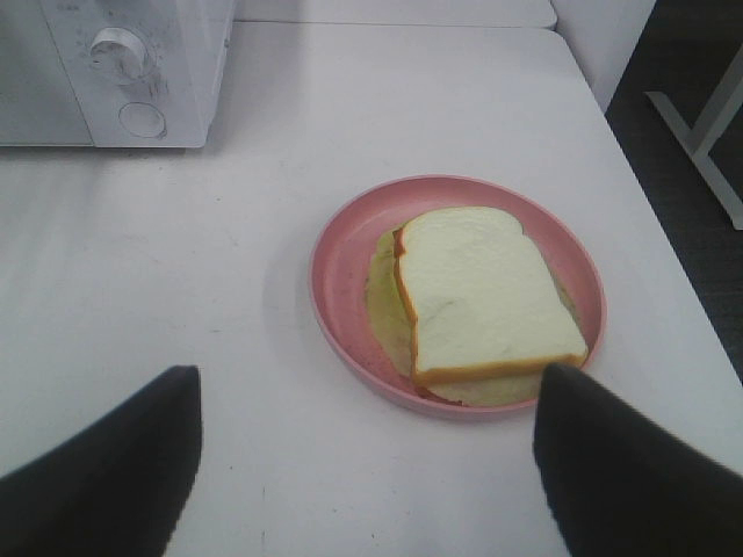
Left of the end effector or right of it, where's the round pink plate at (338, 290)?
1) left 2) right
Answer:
1
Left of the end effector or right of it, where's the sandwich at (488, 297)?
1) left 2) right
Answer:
2
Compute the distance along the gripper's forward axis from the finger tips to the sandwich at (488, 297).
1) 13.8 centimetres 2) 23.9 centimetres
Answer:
2
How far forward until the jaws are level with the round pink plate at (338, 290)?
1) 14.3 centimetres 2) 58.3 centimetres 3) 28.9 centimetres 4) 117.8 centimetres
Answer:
3
